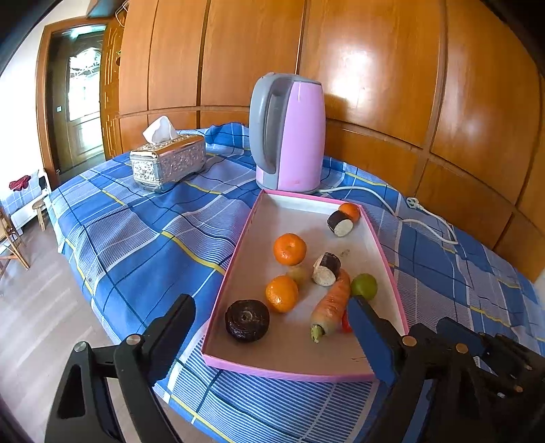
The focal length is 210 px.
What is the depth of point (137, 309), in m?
0.187
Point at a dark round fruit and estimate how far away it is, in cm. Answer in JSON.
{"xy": [248, 319], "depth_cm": 17.3}
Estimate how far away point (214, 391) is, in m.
0.140
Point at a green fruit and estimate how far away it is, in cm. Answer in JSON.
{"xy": [364, 286], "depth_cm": 20.8}
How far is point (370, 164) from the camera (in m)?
0.498
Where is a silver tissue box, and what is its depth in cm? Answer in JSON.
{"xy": [167, 162], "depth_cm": 38.7}
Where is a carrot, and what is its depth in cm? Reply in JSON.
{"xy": [332, 305], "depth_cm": 18.2}
